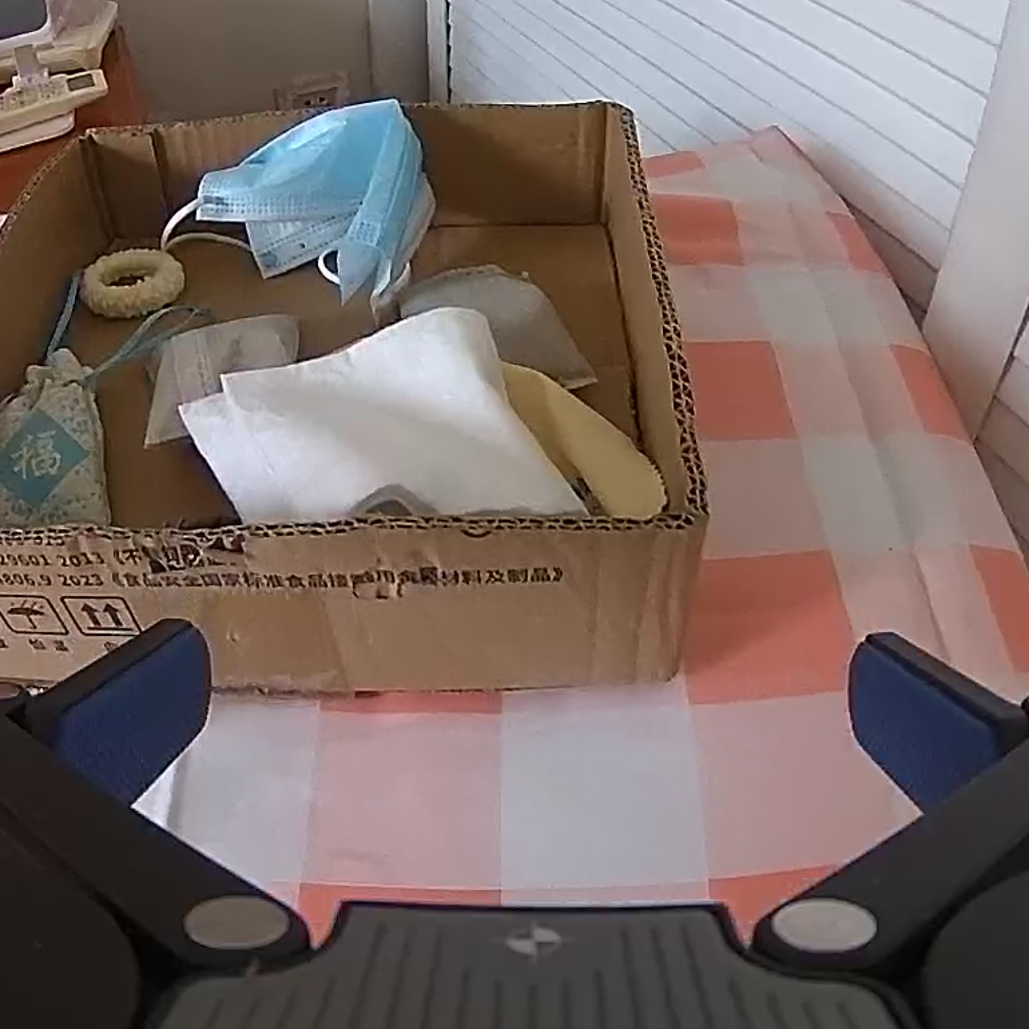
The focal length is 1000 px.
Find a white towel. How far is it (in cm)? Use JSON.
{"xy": [406, 413], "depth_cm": 30.7}
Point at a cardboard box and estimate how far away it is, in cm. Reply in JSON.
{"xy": [503, 600], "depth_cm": 25.5}
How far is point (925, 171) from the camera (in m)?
0.47
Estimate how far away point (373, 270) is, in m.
0.38
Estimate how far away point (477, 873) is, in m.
0.25
